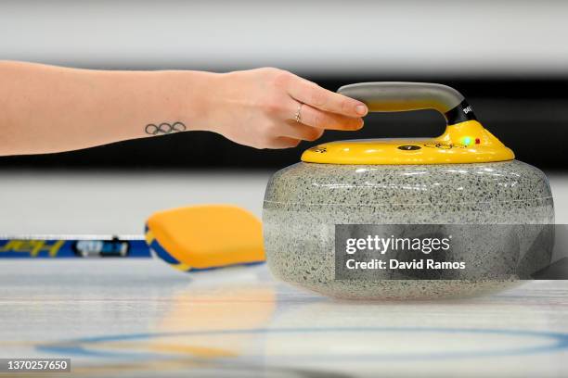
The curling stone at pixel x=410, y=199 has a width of 28.2 cm.
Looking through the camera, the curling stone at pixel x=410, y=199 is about 148.3 cm away.
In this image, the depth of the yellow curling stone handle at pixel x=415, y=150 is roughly 152.7 cm.
